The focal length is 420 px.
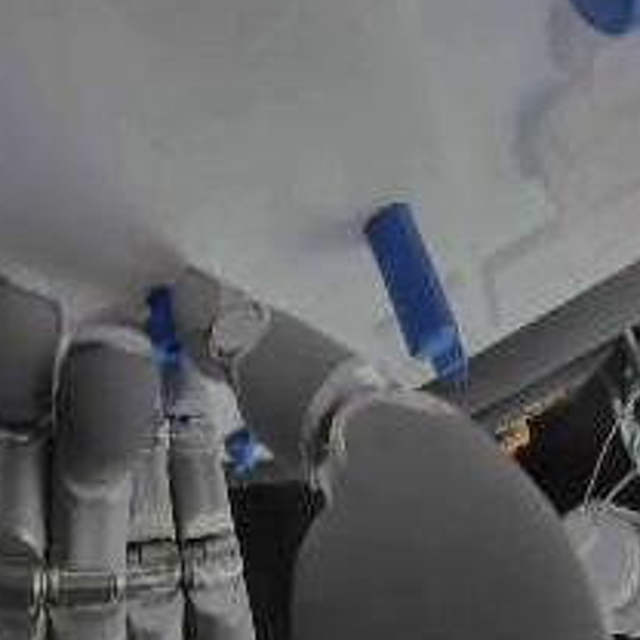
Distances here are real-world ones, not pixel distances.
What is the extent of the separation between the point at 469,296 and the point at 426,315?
140mm

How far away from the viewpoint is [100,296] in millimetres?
118

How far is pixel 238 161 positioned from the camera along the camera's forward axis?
0.106 metres

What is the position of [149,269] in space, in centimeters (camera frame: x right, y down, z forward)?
(-5.0, -1.4, 12.0)

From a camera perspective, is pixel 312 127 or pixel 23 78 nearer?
pixel 23 78

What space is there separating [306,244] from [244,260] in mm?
22

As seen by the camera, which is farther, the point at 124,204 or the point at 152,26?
the point at 124,204

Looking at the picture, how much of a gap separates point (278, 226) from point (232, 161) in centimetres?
3.1

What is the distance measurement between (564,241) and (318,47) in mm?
187

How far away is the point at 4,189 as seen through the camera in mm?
76

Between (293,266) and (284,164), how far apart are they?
0.044 metres

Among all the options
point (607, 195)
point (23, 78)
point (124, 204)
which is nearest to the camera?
point (23, 78)

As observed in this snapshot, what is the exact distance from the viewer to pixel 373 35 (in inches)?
3.68

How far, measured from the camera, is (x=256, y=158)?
108 millimetres

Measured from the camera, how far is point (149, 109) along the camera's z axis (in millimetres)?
83

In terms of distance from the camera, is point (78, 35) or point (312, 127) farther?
point (312, 127)

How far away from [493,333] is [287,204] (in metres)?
0.253

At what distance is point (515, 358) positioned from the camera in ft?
1.584

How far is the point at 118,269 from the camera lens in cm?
11.4

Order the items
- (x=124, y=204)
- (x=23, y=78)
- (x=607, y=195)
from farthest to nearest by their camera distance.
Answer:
1. (x=607, y=195)
2. (x=124, y=204)
3. (x=23, y=78)

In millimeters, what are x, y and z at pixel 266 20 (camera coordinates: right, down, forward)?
(-9, -50, 80)

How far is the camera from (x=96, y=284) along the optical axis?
114mm

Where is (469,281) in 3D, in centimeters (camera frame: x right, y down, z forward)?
(8.1, -1.9, 22.6)
